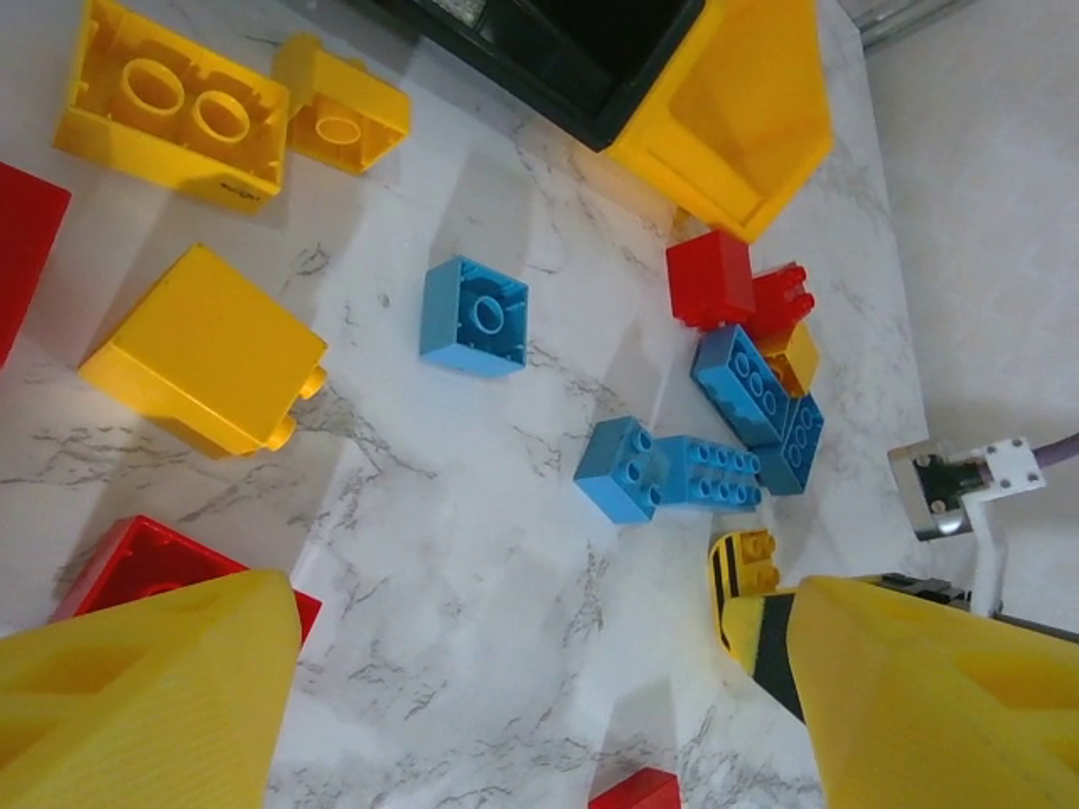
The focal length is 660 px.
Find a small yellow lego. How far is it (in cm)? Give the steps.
Pixel: (208, 358)
Edge pixels: (136, 306), (294, 428)
Span in the image = √((294 − 136)² + (428 − 306)²) = 200 px
Physical span ≈ 4.3 cm
Depth = focal length × physical span / span in the image = 660 × 4.3 / 200 = 14.2 cm
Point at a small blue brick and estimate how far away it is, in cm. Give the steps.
Pixel: (619, 472)
Edge pixels: (591, 436), (656, 504)
Span in the image = √((656 − 591)² + (504 − 436)²) = 94 px
Physical span ≈ 3.9 cm
Depth = focal length × physical span / span in the image = 660 × 3.9 / 94 = 27.4 cm
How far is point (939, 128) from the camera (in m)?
0.69
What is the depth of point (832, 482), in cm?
45.6
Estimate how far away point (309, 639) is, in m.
0.18
